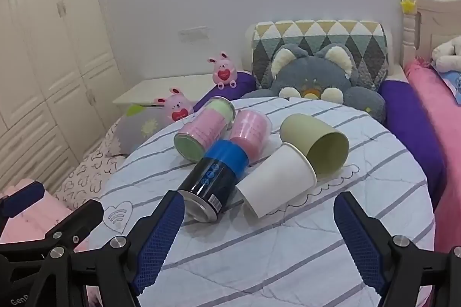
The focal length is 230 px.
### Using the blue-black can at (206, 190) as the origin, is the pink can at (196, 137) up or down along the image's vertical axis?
up

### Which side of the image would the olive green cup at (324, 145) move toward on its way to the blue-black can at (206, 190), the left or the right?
left

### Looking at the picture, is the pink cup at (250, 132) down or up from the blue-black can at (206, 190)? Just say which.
up

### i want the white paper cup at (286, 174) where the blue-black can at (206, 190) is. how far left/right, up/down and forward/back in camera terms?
left: 9.8 centimetres, down: 1.9 centimetres and back: 0.3 centimetres

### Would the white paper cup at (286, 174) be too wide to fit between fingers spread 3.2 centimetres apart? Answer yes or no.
yes

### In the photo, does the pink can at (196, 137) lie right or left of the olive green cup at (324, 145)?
left

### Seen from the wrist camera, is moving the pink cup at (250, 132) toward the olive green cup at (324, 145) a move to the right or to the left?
right

